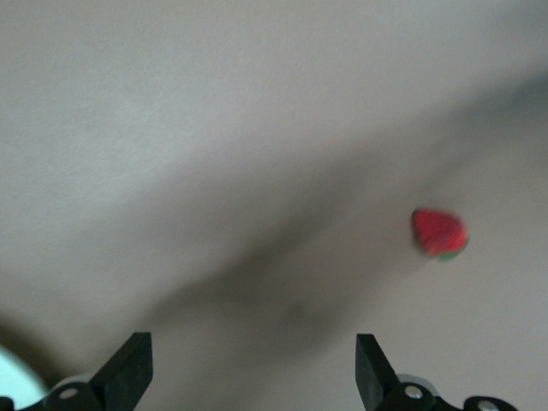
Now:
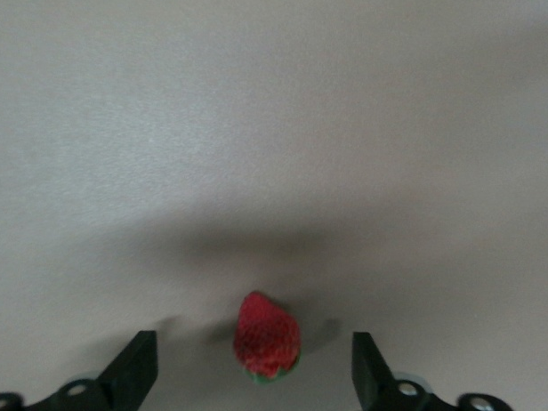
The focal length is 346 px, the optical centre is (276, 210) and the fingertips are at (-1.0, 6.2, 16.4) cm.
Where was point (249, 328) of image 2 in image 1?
[431, 232]
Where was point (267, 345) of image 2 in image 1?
[446, 235]
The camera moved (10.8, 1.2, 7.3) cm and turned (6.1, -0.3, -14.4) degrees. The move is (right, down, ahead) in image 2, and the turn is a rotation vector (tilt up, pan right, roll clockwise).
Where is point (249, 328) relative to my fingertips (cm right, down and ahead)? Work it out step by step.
Same point in image 1: (431, 232)
Lens distortion: small
Corrected for the turn = (431, 232) rotated by (-6.1, 0.3, 14.4) degrees = (421, 308)
Shift in x = 421 - 249 = 172 px
Pixels from centre = 421 - 276 = 145 px
Depth = (focal length · move right - pixels from centre · move ahead) / shift = (346 · 10.8 - 145 · 7.3) / 172 = (3736.8 - 1058.5) / 172 = 2678.3 / 172 = 15.6 cm
Right of the camera = (x - centre x) · depth / focal length = (249 - 276) · 15.6 / 346 = -1.2 cm
Down from the camera = (y - centre y) · depth / focal length = (328 - 210) · 15.6 / 346 = 5.3 cm
From the fingertips = (right, down, depth) - fingertips = (-1.2, 5.3, 15.6) - (-1.0, 6.2, 16.4) = (-0.2, -0.9, -0.8) cm
Would closing now pinch that exact spot? yes
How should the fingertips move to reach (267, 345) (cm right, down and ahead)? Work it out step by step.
Same point in image 1: (446, 235)
Lens distortion: small
Corrected for the turn = (446, 235) rotated by (-6.1, 0.3, 14.4) degrees = (435, 315)
Shift in x = 435 - 267 = 168 px
Pixels from centre = 435 - 276 = 159 px
Depth = (focal length · move right - pixels from centre · move ahead) / shift = (346 · 10.8 - 159 · 7.3) / 168 = (3736.8 - 1160.7) / 168 = 2576.1 / 168 = 15.3 cm
Right of the camera = (x - centre x) · depth / focal length = (267 - 276) · 15.3 / 346 = -0.4 cm
Down from the camera = (y - centre y) · depth / focal length = (345 - 210) · 15.3 / 346 = 6.0 cm
From the fingertips = (right, down, depth) - fingertips = (-0.4, 6.0, 15.3) - (-1.0, 6.2, 16.4) = (0.6, -0.2, -1.1) cm
Would closing now pinch that exact spot? yes
